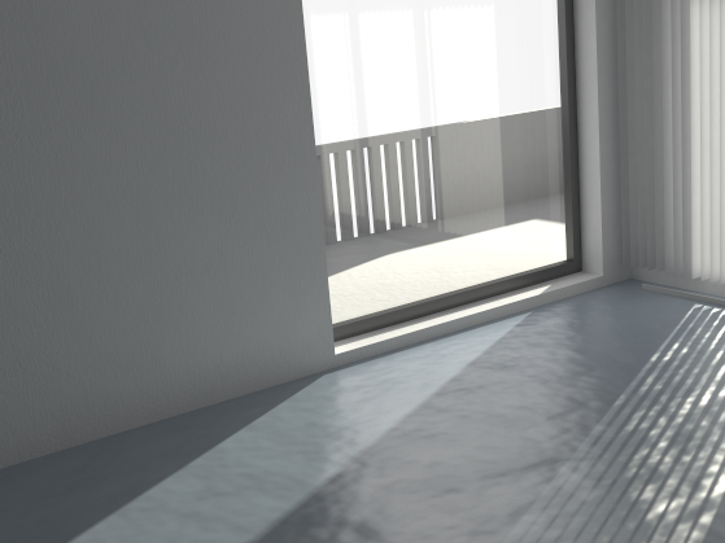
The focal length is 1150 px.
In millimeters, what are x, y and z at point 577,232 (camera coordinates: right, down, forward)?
(1999, -362, 10596)

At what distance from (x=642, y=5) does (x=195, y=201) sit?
4437 mm

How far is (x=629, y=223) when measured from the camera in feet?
34.5

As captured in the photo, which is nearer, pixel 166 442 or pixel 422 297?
pixel 166 442

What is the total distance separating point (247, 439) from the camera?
24.8 feet

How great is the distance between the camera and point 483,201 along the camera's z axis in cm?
996

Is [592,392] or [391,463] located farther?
[592,392]

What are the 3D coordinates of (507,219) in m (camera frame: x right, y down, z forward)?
(1.29, -0.46, 10.16)

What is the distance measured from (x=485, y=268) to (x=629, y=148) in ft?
5.58

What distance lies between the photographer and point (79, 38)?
290 inches

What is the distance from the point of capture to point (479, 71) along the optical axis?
9.72m

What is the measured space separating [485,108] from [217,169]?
2.80 meters

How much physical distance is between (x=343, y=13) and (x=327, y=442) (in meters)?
3.40

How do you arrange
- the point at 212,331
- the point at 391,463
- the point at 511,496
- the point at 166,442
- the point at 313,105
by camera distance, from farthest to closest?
the point at 313,105 → the point at 212,331 → the point at 166,442 → the point at 391,463 → the point at 511,496

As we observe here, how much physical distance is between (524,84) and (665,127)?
4.20 ft

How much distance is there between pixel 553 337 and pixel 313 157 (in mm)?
2424

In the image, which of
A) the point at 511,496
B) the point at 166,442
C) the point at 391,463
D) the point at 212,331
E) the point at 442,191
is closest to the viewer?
the point at 511,496

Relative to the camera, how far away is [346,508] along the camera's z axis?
6418 millimetres

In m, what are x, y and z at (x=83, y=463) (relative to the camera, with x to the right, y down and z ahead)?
(-1.78, 1.23, 7.43)

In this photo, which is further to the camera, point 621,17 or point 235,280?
point 621,17

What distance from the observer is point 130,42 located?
7558 mm

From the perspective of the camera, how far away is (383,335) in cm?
927

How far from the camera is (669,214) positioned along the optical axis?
10056mm
